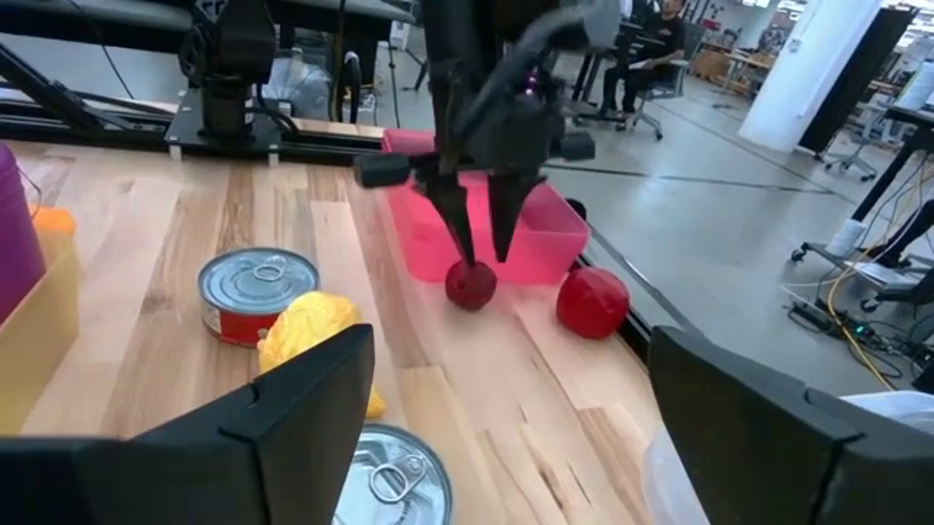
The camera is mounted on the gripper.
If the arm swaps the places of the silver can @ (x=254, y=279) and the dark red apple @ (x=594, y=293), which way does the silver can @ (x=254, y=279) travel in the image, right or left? right
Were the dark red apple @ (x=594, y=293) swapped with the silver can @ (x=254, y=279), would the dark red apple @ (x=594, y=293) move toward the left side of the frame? yes
